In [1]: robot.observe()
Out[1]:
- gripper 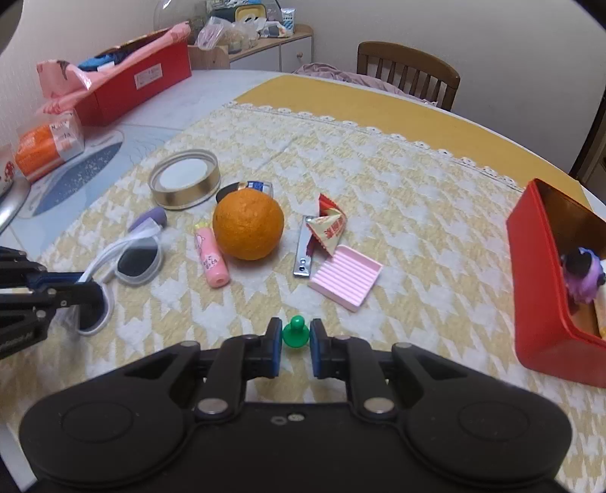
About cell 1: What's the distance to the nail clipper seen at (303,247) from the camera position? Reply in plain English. Depth: 22.7 cm.
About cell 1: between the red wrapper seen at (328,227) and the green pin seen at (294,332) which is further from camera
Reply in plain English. That would be the red wrapper.
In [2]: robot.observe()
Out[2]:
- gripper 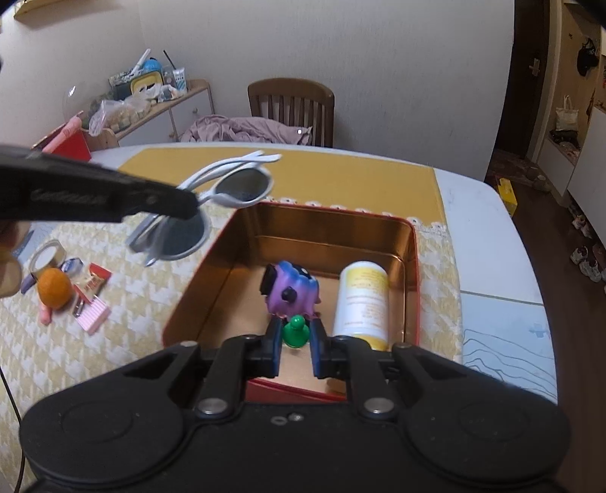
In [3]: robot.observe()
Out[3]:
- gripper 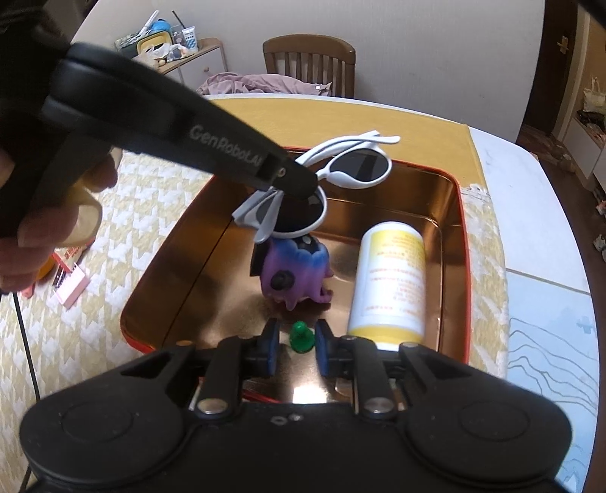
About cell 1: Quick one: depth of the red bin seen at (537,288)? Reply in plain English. 16.2 cm or so.
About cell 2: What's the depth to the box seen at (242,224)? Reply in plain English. The camera is 30.1 cm from the box seen at (242,224).
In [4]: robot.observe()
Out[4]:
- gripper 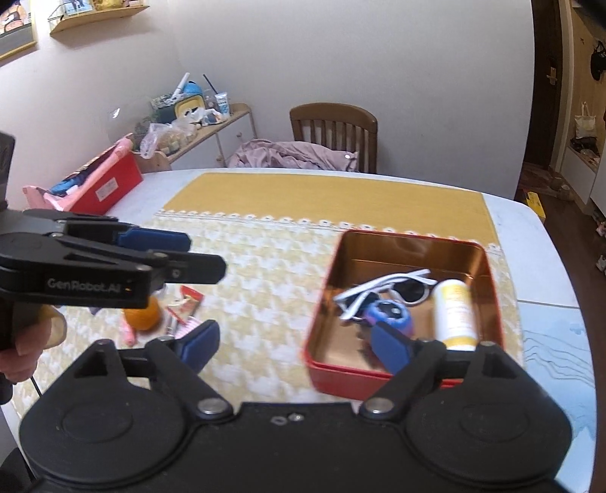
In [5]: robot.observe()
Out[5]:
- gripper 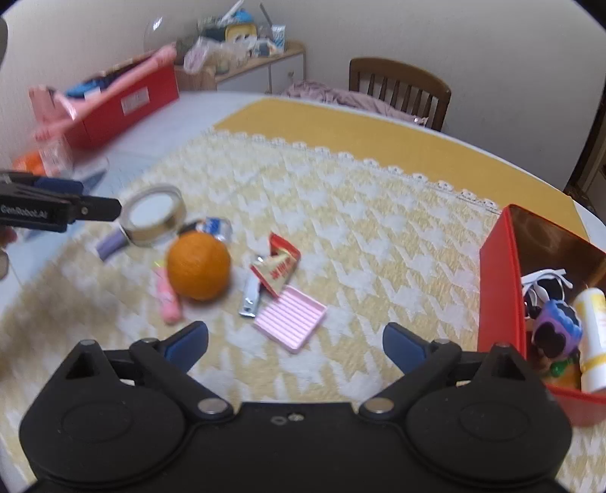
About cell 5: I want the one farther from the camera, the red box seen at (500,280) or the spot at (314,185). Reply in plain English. The spot at (314,185) is further.
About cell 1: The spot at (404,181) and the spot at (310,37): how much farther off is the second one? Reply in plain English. About 62.1 cm further away.
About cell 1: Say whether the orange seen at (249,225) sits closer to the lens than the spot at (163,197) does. yep
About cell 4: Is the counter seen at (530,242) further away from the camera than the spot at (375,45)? nope
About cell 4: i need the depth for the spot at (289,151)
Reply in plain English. Close to 107.5 cm.
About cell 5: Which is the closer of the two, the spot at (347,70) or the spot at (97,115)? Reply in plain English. The spot at (97,115) is closer to the camera.
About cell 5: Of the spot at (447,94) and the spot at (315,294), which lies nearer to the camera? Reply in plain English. The spot at (315,294) is the nearer one.
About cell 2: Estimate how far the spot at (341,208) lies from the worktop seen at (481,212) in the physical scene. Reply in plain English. Roughly 22.5 cm in a straight line.
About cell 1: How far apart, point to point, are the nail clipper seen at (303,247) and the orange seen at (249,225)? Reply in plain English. Around 5.6 cm.
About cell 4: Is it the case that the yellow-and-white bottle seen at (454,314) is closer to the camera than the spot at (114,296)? nope
